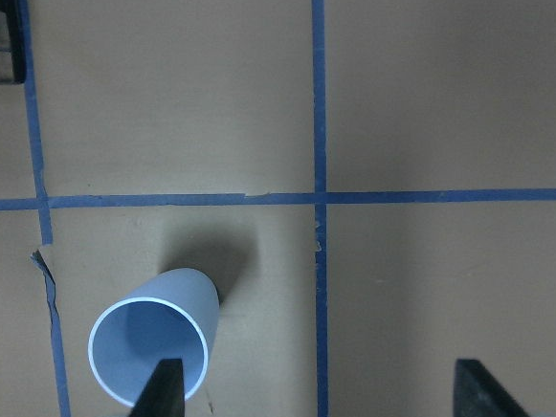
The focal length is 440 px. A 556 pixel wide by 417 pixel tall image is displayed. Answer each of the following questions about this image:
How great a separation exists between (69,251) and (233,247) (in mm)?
129

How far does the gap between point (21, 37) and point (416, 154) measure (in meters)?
0.301

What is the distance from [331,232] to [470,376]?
208 mm

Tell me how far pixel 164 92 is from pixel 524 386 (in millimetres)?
364

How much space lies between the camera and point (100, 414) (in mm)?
372

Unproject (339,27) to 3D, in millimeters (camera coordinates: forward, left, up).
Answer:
(311, -43, 128)

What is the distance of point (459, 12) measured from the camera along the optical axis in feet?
1.008

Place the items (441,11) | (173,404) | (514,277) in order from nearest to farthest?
(173,404) < (441,11) < (514,277)

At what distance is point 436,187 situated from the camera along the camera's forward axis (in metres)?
0.329

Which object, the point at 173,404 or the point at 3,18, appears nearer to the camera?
the point at 173,404

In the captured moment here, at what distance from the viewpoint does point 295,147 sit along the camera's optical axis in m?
0.327

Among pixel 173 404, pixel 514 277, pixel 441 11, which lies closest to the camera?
pixel 173 404

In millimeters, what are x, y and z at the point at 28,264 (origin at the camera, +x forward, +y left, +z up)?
(352, 197, -44)

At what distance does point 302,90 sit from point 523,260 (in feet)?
0.694

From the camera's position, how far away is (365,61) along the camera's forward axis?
0.315 meters

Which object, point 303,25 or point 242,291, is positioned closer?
point 303,25

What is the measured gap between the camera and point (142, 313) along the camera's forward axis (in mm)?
323

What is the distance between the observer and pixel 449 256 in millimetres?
338

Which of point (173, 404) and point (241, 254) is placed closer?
point (173, 404)

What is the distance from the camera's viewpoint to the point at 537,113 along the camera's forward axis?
31.7 cm

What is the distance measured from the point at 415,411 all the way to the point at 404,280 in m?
0.113

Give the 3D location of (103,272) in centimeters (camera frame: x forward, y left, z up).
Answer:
(35.0, 13.7, -5.0)

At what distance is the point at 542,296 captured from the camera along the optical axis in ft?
1.114
